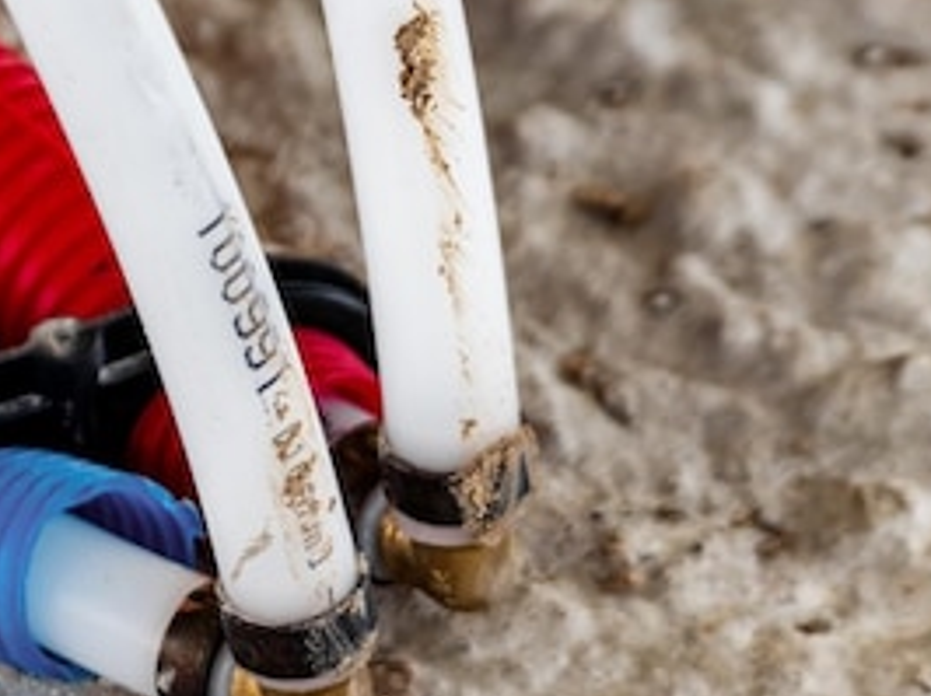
estimated width of the metal pipe connector @ (456, 522) (centimetres): 2
est. distance the metal pipe connector @ (456, 522) to the copper crimp ring @ (306, 641) (centimetres): 3
